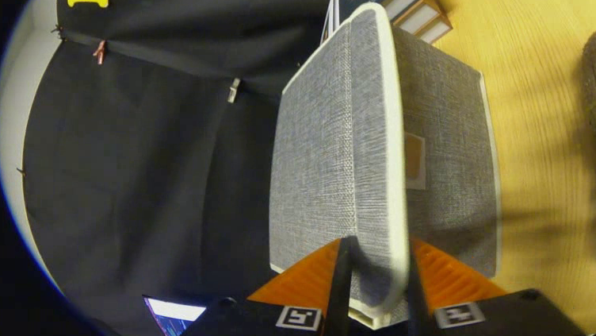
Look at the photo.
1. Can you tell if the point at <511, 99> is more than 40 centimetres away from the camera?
No.
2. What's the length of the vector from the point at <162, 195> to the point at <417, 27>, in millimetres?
That's roughly 1070 millimetres.
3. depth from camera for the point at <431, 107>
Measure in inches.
6.8 inches or so.
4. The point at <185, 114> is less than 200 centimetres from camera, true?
Yes.
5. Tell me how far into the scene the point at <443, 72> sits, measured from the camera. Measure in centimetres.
Roughly 18.9 centimetres from the viewpoint.
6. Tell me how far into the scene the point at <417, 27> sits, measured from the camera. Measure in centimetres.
It's roughly 28.4 centimetres from the lens.
